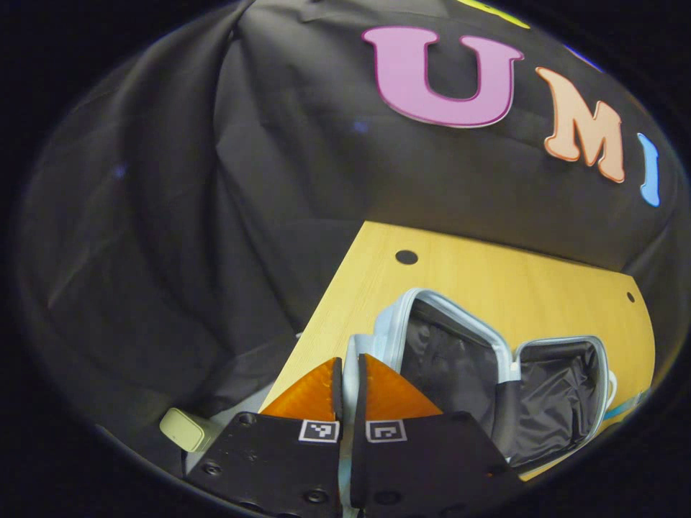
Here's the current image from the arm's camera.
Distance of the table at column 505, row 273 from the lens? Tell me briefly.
The table at column 505, row 273 lies at roughly 0.44 metres from the camera.

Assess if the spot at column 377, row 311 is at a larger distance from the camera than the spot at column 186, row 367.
No.

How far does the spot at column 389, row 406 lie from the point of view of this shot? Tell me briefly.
The z-distance from the camera to the spot at column 389, row 406 is 0.08 metres.

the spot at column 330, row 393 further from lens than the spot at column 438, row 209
No.

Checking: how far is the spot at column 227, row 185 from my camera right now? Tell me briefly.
The spot at column 227, row 185 is at a depth of 0.57 metres.

